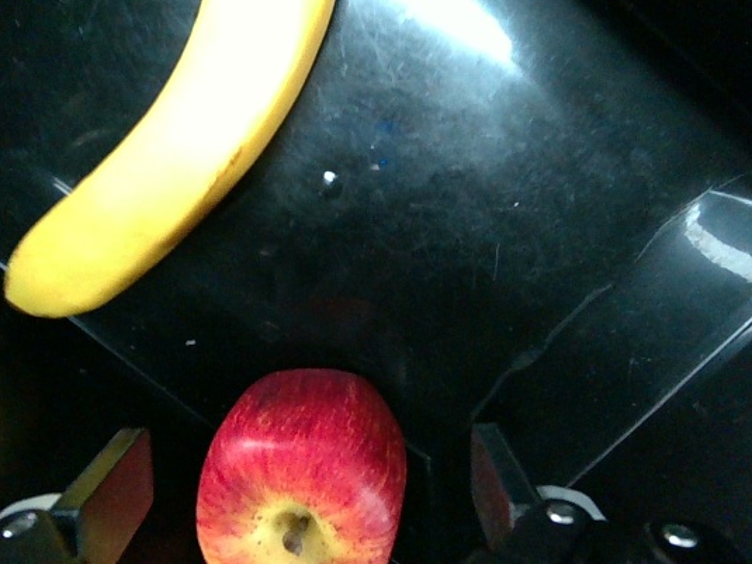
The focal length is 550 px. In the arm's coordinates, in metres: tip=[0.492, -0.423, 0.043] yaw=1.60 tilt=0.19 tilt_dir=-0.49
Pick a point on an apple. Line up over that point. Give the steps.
Apple: pixel (305, 464)
Spot straight below the gripper: (314, 438)
Error right in the picture ≈ -0.001 m
Error up in the picture ≈ -0.001 m
Picture right, in the arm's axes = (cos(yaw), sin(yaw)) = (cos(1.60), sin(1.60)) = (-0.029, 1.000)
Picture up, in the arm's axes = (-sin(yaw), cos(yaw)) = (-1.000, -0.029)
Move = error right × picture right + error up × picture up = -0.001 × (-0.029, 1.000) + (-0.001) × (-1.000, -0.029) = (0.001, -0.001) m
New position = tip + move = (0.492, -0.423) + (0.001, -0.001) = (0.493, -0.424) m
Length of the move = √(0.001² + (-0.001)²) = 0.001 m
Lined up before moving (within 0.02 m)? 0.001 < 0.02, so yes
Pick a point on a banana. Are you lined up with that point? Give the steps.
Banana: pixel (229, 92)
Spot straight below the gripper: (314, 438)
Error right in the picture ≈ -0.023 m
Error up in the picture ≈ 0.102 m
Picture right, in the arm's axes = (cos(yaw), sin(yaw)) = (cos(1.60), sin(1.60)) = (-0.029, 1.000)
Picture up, in the arm's axes = (-sin(yaw), cos(yaw)) = (-1.000, -0.029)
Move = error right × picture right + error up × picture up = -0.023 × (-0.029, 1.000) + 0.102 × (-1.000, -0.029) = (-0.101, -0.026) m
New position = tip + move = (0.492, -0.423) + (-0.101, -0.026) = (0.391, -0.449) m
Length of the move = √((-0.101)² + (-0.026)²) = 0.104 m
Lined up (within 0.02 m)? 0.104 ≥ 0.02, so no
